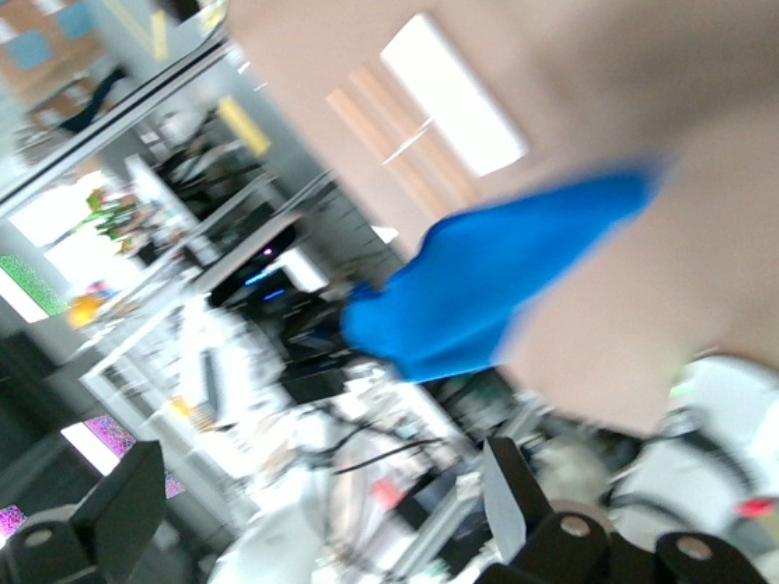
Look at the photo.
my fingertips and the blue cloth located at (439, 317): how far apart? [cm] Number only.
25.0
